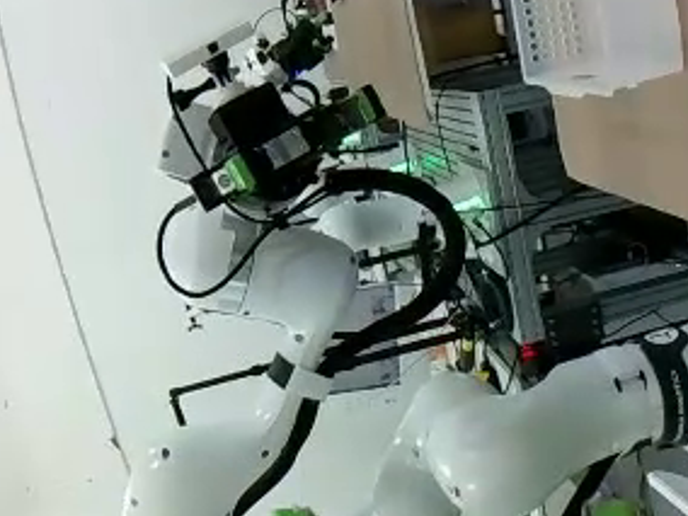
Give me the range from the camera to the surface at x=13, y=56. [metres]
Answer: 4.23 m
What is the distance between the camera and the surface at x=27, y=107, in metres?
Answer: 4.30 m
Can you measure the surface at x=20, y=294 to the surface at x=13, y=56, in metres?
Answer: 1.23 m
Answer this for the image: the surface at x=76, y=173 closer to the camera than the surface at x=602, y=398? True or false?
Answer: false
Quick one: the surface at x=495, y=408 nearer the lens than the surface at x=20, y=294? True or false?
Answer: true
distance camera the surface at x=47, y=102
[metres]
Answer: 4.32 m
